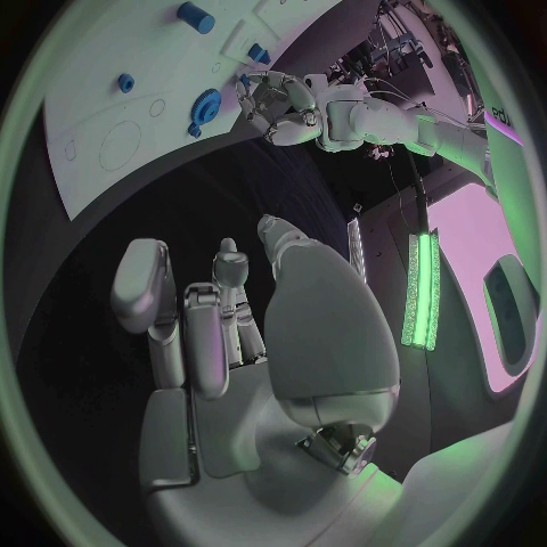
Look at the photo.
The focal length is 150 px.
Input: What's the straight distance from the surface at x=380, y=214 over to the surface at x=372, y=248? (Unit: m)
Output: The actual distance between the surface at x=380, y=214 and the surface at x=372, y=248 is close to 0.712 m.
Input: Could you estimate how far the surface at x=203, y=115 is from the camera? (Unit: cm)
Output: The range from the camera to the surface at x=203, y=115 is 18.8 cm.
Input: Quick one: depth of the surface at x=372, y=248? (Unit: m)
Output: The depth of the surface at x=372, y=248 is 2.012 m.
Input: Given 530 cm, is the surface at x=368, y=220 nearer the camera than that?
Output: yes
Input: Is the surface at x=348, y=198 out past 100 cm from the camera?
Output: yes
